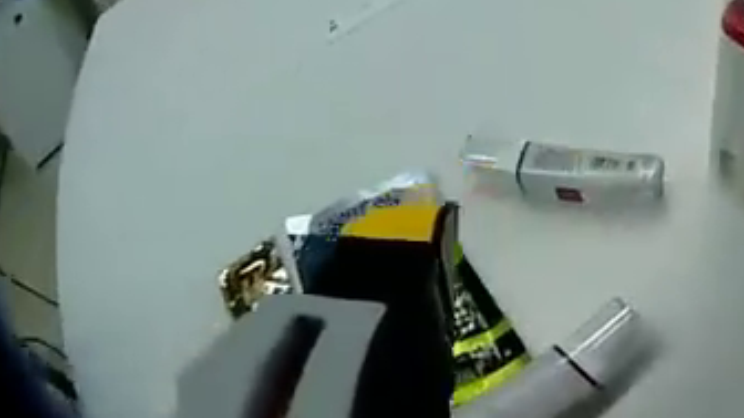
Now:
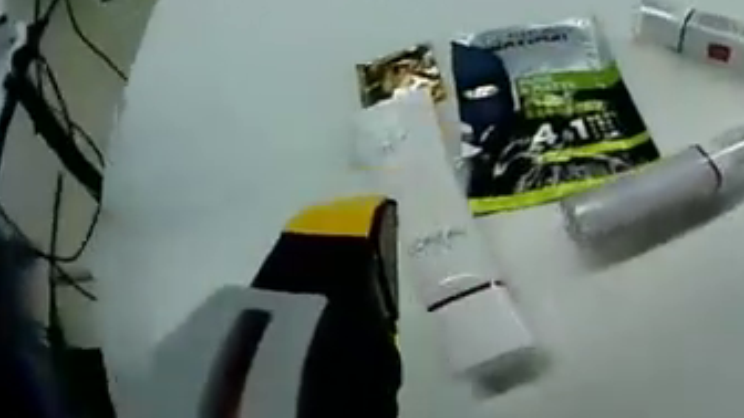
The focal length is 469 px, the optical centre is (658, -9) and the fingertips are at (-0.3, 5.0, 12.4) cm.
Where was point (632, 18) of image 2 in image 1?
[462, 170]
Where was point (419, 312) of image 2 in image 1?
out of view
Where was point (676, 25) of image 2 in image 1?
[509, 174]
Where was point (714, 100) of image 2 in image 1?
[579, 250]
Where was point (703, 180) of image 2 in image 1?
[572, 384]
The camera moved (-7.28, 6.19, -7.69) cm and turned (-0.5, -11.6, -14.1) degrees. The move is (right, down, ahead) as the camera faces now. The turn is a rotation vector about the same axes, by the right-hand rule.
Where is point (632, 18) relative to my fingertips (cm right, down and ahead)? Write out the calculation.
In image 1: (462, 170)
Lens distortion: too large to triangulate
Estimated depth ≈ 39.0 cm
Right of the camera = (x - centre x) · depth / focal length = (632 - 658) · 39.0 / 469 = -2.2 cm
Down from the camera = (y - centre y) · depth / focal length = (18 - (-9)) · 39.0 / 469 = 2.2 cm
From the fingertips = (right, down, depth) - fingertips = (-2.2, 2.2, 39.0) - (-0.3, 5.0, 12.4) = (-1.9, -2.8, 26.6) cm
Between the fingers? no
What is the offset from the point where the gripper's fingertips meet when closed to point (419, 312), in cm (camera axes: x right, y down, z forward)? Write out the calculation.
In image 1: out of view, so can't triangulate
Estimated depth ≈ 17.3 cm
Right of the camera ≈ -12.2 cm
Down from the camera ≈ 16.4 cm
From the fingertips = (right, down, depth) - fingertips = (-12.2, 16.4, 17.3) - (-0.3, 5.0, 12.4) = (-11.9, 11.4, 4.9) cm
Between the fingers? no
